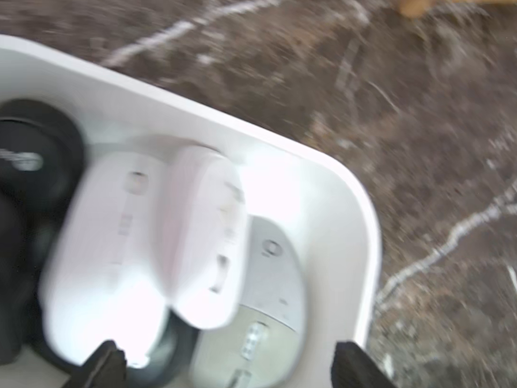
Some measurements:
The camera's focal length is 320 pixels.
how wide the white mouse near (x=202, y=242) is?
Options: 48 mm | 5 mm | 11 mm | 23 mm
48 mm
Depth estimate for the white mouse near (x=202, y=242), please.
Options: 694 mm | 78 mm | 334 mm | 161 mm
161 mm
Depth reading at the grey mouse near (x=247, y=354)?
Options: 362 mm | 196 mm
196 mm
